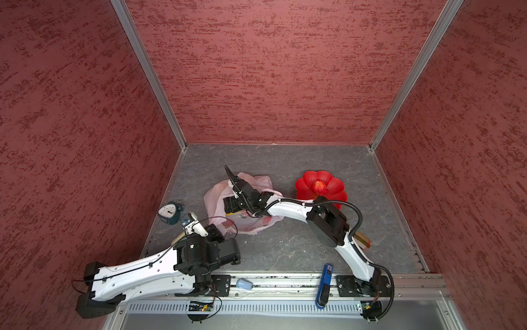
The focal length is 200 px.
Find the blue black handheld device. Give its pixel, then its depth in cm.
(322, 295), 69.4 cm
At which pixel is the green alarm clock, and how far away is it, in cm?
(169, 212), 90.3 cm
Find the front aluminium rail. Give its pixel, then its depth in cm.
(266, 286), 76.7 cm
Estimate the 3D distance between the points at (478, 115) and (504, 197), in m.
0.26
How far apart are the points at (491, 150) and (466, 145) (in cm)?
8.2
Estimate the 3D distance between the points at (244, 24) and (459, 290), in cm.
125.5
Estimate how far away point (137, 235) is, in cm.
84.9
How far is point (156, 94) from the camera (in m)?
0.98
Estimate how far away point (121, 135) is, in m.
0.75
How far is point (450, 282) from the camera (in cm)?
74.0
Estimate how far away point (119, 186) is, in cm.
73.9
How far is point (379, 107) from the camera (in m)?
1.07
